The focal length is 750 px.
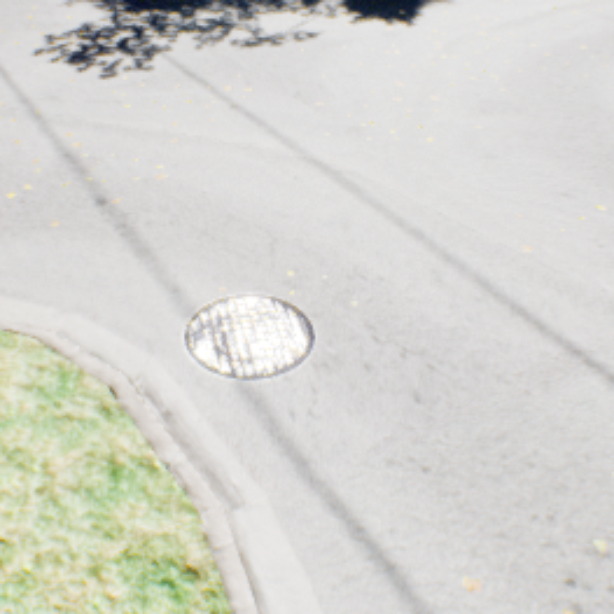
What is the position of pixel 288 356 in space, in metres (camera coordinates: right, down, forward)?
(-0.17, 0.39, 6.52)

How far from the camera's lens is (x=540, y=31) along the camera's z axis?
1438 cm

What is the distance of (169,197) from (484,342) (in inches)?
157

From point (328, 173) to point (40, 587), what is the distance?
5922mm

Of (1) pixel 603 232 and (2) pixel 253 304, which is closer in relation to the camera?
(2) pixel 253 304

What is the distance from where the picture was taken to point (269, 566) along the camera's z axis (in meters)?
4.94

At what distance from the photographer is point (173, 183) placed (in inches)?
350

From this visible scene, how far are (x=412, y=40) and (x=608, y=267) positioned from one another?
7.57m

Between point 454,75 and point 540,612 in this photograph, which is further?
point 454,75

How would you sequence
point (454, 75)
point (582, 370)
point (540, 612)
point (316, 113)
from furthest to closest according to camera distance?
point (454, 75) > point (316, 113) > point (582, 370) > point (540, 612)

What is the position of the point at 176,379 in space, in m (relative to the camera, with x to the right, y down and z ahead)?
(-1.08, 0.56, 6.22)

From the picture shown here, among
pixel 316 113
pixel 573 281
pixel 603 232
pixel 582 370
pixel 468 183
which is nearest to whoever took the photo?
pixel 582 370

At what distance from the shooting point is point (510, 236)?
8157 mm

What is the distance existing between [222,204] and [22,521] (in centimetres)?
444

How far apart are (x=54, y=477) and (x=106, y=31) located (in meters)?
10.8

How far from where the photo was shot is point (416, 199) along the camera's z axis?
8752mm

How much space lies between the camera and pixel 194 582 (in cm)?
473

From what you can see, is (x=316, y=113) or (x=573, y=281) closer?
(x=573, y=281)

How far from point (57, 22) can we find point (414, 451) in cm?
1218

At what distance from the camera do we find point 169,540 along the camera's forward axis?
4.95 meters

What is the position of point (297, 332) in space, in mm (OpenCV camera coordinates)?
(-95, 195, 6759)

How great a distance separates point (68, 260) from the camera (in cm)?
751

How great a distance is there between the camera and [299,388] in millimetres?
6225
